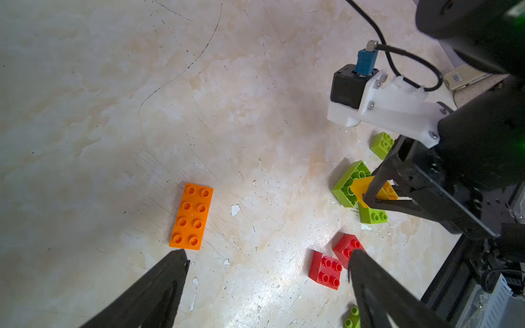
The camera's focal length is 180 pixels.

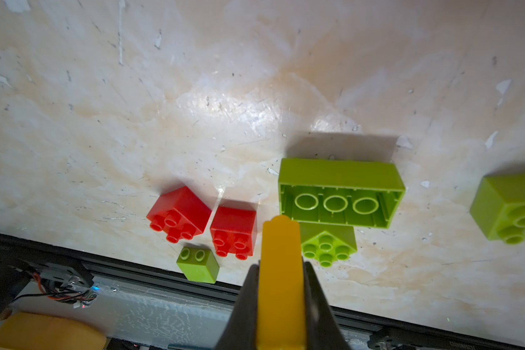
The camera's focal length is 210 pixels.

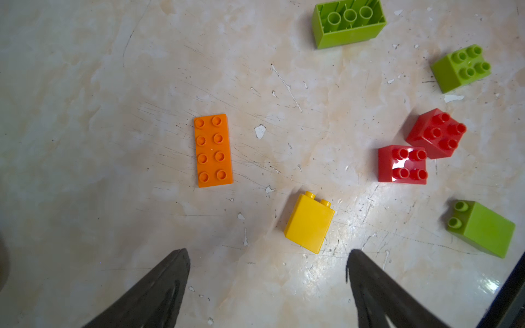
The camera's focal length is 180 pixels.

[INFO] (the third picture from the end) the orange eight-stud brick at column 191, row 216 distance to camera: 20.2 centimetres
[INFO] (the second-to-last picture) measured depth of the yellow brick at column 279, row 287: 7.2 centimetres
